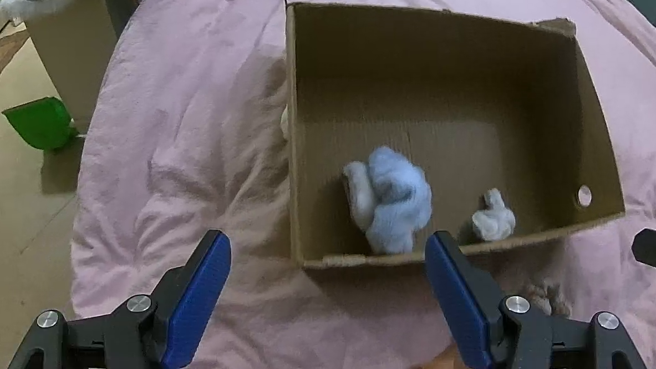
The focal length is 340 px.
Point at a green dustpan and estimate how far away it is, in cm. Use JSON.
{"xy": [39, 126], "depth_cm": 79.6}
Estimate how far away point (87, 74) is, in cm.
68.8
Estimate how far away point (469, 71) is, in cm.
33.1
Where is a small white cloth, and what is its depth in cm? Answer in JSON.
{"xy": [493, 221], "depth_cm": 25.6}
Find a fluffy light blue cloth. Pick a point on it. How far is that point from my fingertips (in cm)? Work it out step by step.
Where the fingertips would meet: pixel (327, 232), depth: about 13.1 cm
Fluffy light blue cloth: pixel (390, 202), depth: about 23.4 cm
Ahead = object depth - fingertip depth = 23.4 - 13.1 = 10.3 cm
Right of the fingertips: about 4.4 cm
Down from the fingertips: about 0.6 cm
Straight-line distance = sqrt(ahead^2 + right^2 + down^2) = sqrt(10.3^2 + 4.4^2 + 0.6^2) = 11.2 cm
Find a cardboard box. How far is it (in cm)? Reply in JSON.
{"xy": [421, 44], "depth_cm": 28.9}
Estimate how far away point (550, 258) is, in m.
0.266
